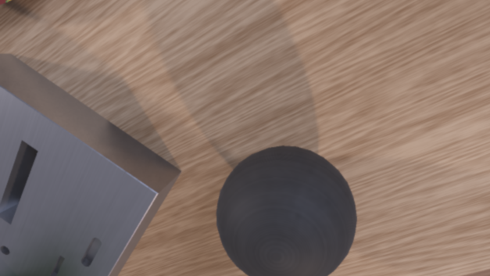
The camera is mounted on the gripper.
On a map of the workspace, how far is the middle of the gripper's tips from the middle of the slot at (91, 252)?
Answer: 0.134 m
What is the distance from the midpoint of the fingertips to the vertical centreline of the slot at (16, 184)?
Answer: 0.171 m
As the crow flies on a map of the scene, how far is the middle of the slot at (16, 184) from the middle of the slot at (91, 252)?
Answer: 0.065 m
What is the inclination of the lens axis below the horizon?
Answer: 70 deg
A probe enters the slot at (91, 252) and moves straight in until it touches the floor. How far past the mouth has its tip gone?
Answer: 0.005 m
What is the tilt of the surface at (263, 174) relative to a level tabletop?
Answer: 62 deg
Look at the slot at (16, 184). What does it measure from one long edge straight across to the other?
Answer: 0.012 m
